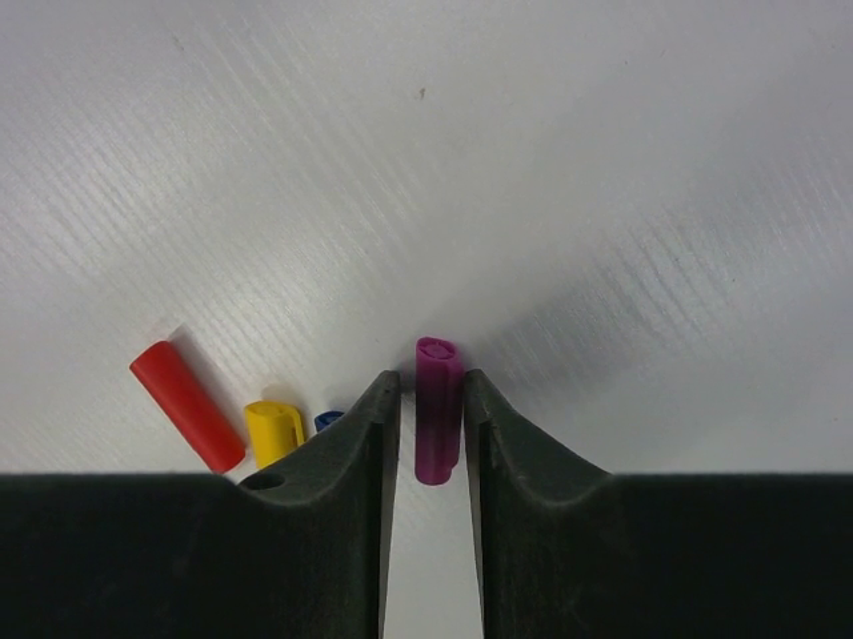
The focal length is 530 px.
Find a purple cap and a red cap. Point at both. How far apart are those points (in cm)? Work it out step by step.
Purple cap: pixel (440, 369), depth ≈ 14.1 cm
Red cap: pixel (161, 369), depth ≈ 14.3 cm
Difference in the image plane ≈ 7.7 cm
Depth difference = 14.3 - 14.1 = 0.2 cm
Distance = √(difference in the image plane² + depth difference²) = √(7.7² + 0.2²) = 7.7 cm
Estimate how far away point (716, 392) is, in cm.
15.0
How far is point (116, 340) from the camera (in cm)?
14.9
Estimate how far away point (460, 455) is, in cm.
15.5
